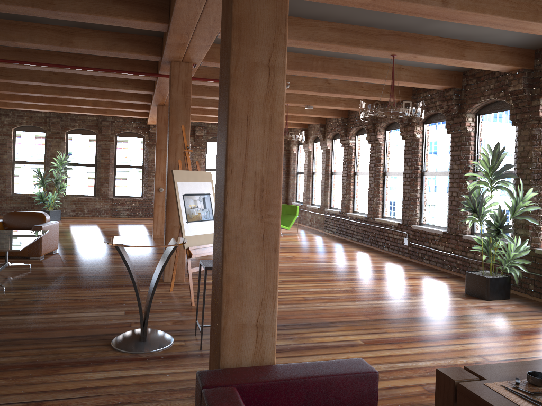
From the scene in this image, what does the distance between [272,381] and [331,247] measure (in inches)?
337

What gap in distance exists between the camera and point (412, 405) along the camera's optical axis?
319 centimetres

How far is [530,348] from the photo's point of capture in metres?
4.41

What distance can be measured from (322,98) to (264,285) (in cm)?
834

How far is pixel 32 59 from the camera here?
7333 millimetres

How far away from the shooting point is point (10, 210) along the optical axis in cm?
1428

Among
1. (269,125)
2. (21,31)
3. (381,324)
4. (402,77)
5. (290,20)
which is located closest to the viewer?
(269,125)

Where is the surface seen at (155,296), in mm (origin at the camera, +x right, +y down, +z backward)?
(-1412, 1418, -5752)

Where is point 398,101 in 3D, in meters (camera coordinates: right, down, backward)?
(1.51, -0.94, -5.56)

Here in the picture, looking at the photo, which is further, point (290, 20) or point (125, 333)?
point (290, 20)

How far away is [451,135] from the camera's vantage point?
8.08 metres

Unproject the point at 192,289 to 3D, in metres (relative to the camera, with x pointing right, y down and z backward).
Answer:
(-0.91, 1.26, -5.45)

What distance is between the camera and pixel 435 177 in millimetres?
8748

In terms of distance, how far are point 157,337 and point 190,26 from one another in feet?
10.3

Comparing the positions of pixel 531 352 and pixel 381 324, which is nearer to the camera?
pixel 531 352

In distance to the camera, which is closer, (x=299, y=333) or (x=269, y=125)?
(x=269, y=125)

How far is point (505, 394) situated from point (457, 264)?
6038mm

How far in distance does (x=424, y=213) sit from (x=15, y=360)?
7364 mm

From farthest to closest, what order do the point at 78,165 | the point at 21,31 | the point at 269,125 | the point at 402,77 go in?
the point at 78,165
the point at 402,77
the point at 21,31
the point at 269,125

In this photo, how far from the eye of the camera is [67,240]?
33.0ft

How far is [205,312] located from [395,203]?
6.06 meters

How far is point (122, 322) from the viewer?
4.71 meters

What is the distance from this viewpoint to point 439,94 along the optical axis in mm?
8380
